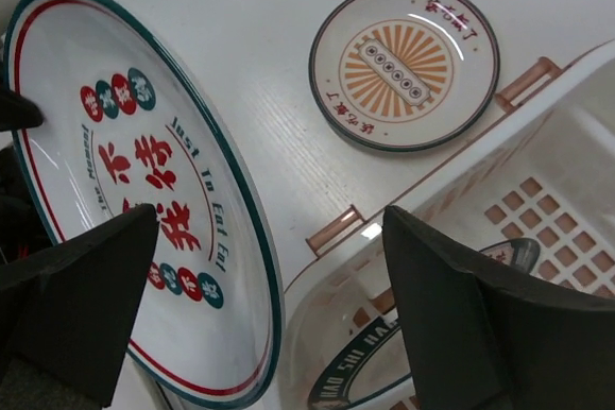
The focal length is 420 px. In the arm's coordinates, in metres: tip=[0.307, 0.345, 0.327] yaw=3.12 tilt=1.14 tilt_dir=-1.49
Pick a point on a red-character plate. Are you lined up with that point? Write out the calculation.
Red-character plate: pixel (130, 135)
Where the gripper would land, going straight down: (268, 213)
Offset right in the image ≈ -0.070 m
Offset up in the image ≈ 0.039 m
Image right, in the arm's axes = (cos(yaw), sin(yaw)) = (cos(3.12), sin(3.12)) = (-1.000, 0.022)
Image up, in the arm's axes = (-sin(yaw), cos(yaw)) = (-0.022, -1.000)
Move = offset right * image right + offset up * image up = -0.070 * (-1.000, 0.022) + 0.039 * (-0.022, -1.000) = (0.069, -0.041) m
Target = tip + move = (0.307, 0.345) + (0.069, -0.041) = (0.376, 0.304) m
Distance to move = sqrt(0.069^2 + (-0.041)^2) = 0.080 m
Lined up (within 0.02 m)? 0.080 >= 0.02, so no
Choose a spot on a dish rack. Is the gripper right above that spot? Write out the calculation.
Dish rack: pixel (533, 177)
Where the gripper would land, going straight down: (268, 213)
Offset right in the image ≈ 0.190 m
Offset up in the image ≈ 0.068 m
Image right, in the arm's axes = (cos(yaw), sin(yaw)) = (cos(3.12), sin(3.12)) = (-1.000, 0.022)
Image up, in the arm's axes = (-sin(yaw), cos(yaw)) = (-0.022, -1.000)
Move = offset right * image right + offset up * image up = 0.190 * (-1.000, 0.022) + 0.068 * (-0.022, -1.000) = (-0.191, -0.064) m
Target = tip + move = (0.307, 0.345) + (-0.191, -0.064) = (0.116, 0.281) m
Distance to move = sqrt((-0.191)^2 + (-0.064)^2) = 0.201 m
Lined up (within 0.02 m)? 0.201 >= 0.02, so no
